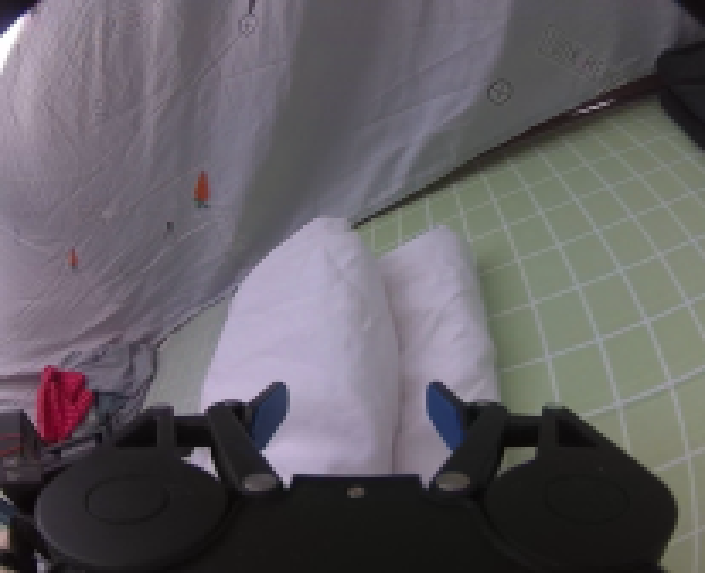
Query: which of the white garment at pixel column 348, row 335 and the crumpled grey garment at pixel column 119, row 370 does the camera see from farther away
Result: The crumpled grey garment.
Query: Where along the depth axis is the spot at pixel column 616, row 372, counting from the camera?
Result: Approximately 151 mm.
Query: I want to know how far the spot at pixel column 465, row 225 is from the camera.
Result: Approximately 315 mm.
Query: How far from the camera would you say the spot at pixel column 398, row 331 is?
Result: Approximately 221 mm.
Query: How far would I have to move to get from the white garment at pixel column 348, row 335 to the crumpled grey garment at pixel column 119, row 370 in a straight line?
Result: Approximately 736 mm.
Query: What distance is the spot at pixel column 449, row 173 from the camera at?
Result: Approximately 390 mm.
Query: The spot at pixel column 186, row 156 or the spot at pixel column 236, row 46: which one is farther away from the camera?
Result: The spot at pixel column 186, row 156.
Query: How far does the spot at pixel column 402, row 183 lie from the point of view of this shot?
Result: Approximately 382 mm.
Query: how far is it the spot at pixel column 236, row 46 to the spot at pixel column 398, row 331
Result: Approximately 366 mm.
